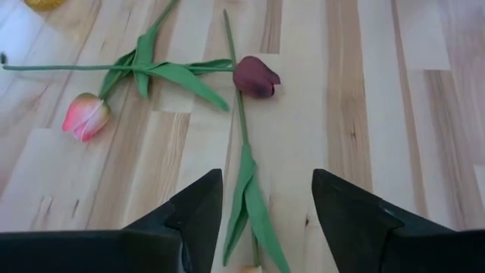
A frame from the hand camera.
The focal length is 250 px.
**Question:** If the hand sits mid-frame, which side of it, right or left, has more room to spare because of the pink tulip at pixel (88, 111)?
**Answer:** right

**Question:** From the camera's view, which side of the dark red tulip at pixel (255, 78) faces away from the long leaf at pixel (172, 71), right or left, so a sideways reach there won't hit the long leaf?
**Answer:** right

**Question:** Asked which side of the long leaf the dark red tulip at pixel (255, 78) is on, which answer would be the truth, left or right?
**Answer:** right

